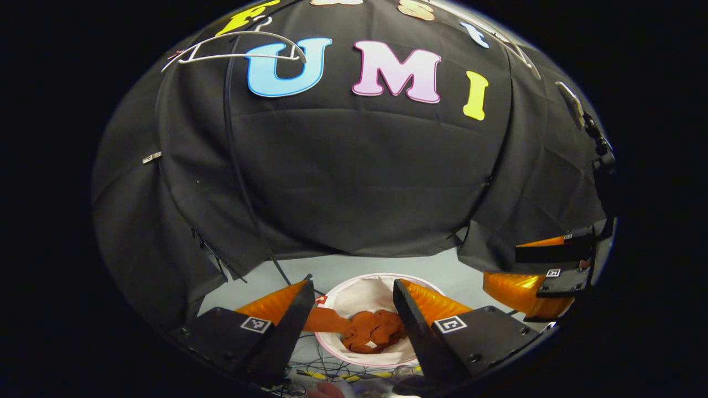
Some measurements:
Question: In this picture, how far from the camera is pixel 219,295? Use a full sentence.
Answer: Measured from the camera, pixel 219,295 is 79.9 cm away.

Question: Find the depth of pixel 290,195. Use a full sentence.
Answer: In this image, the depth of pixel 290,195 is roughly 68.0 cm.

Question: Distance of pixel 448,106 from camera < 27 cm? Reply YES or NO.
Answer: NO

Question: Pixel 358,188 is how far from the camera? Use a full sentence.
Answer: The distance from the camera to pixel 358,188 is 68.4 cm.

